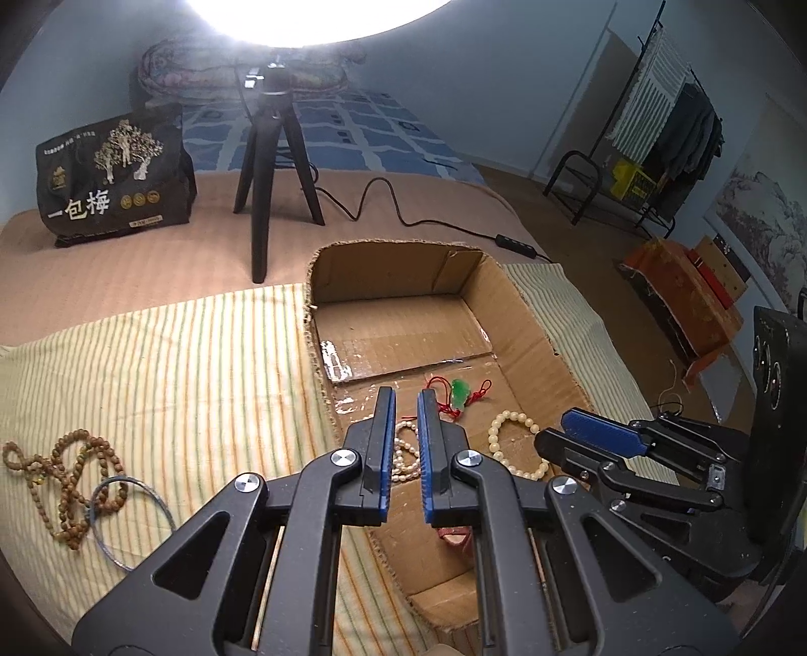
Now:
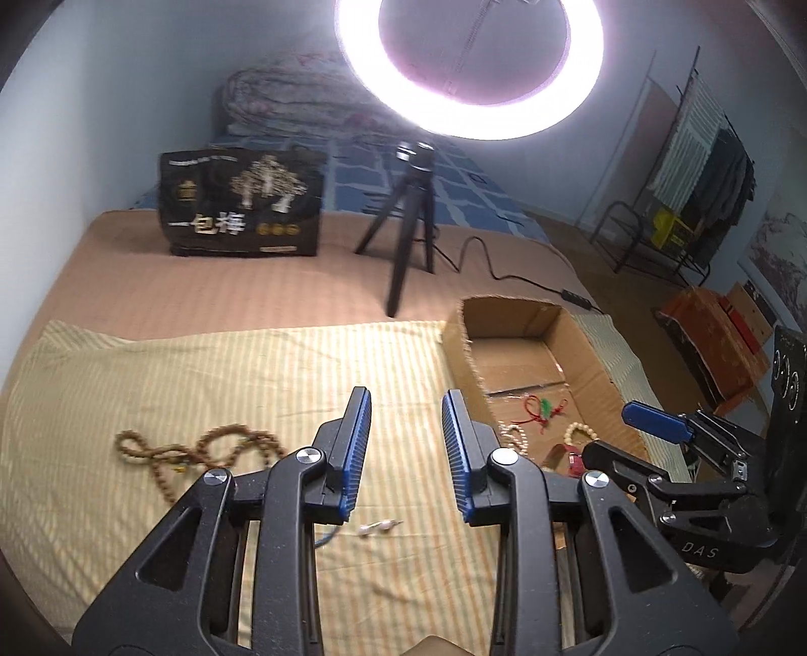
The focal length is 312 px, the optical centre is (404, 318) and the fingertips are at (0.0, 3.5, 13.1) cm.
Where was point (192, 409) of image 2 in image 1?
[51, 415]
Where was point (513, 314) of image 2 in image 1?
[409, 264]
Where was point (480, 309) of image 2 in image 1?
[354, 260]
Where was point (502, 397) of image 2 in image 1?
[390, 382]
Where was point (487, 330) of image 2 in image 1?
[372, 288]
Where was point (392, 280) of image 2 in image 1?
[252, 237]
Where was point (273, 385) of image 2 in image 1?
[114, 381]
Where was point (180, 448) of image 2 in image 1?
[39, 459]
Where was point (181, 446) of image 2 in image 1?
[39, 457]
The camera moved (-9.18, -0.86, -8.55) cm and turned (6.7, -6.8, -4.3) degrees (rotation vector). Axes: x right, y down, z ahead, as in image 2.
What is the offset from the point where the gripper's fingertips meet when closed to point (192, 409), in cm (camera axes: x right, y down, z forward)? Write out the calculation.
In image 1: (51, 415)
Lens distortion: too large to triangulate
Depth by eye ≈ 22.3 cm
Right of the camera ≈ -19.0 cm
Down from the camera ≈ 8.1 cm
Offset = (right, down, depth) − fingertips = (-19.0, 8.1, 22.3) − (0.0, 3.5, 13.1) = (-19.0, 4.6, 9.2) cm
Between the fingers? no
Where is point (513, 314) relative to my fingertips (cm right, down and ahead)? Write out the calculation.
In image 1: (409, 264)
Lens distortion: too large to triangulate
Depth by eye ≈ 35.7 cm
Right of the camera ≈ 13.1 cm
Down from the camera ≈ -0.5 cm
Offset = (right, down, depth) − fingertips = (13.1, -0.5, 35.7) − (0.0, 3.5, 13.1) = (13.1, -4.0, 22.6) cm
Between the fingers? no
